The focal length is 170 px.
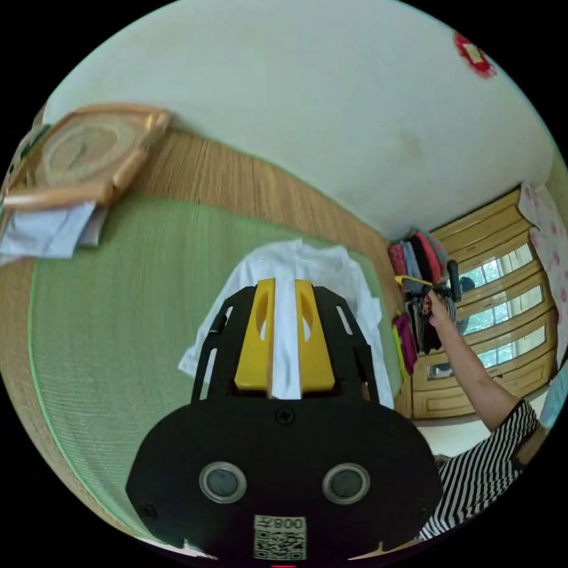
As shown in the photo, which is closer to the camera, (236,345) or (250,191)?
(236,345)

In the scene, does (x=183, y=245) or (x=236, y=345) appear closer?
(x=236, y=345)

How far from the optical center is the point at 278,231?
402mm

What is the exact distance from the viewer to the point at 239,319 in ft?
0.294

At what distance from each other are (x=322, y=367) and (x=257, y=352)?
0.029 meters

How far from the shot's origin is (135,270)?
0.189 m

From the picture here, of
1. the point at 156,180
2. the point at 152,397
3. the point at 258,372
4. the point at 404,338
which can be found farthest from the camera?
the point at 404,338

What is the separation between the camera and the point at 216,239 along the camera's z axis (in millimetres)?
292

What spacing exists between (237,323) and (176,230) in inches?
9.72

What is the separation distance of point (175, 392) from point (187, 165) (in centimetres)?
43.0

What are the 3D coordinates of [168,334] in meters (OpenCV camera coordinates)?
(-0.159, 0.069, 0.197)

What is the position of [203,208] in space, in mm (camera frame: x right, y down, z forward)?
(-155, -144, 289)

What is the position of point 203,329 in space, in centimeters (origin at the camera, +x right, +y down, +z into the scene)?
(-12.0, 6.6, 23.1)

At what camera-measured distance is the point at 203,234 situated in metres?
0.277

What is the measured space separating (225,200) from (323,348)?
36.0cm

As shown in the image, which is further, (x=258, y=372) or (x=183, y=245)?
(x=183, y=245)

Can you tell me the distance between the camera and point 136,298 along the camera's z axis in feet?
0.596

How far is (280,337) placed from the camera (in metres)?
0.316

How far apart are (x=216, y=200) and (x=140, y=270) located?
20.5 centimetres

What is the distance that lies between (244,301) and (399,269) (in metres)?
1.233

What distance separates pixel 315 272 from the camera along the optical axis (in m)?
0.438

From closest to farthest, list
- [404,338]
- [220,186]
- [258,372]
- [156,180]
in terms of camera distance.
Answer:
[258,372]
[156,180]
[220,186]
[404,338]

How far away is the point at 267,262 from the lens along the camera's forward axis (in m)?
0.344
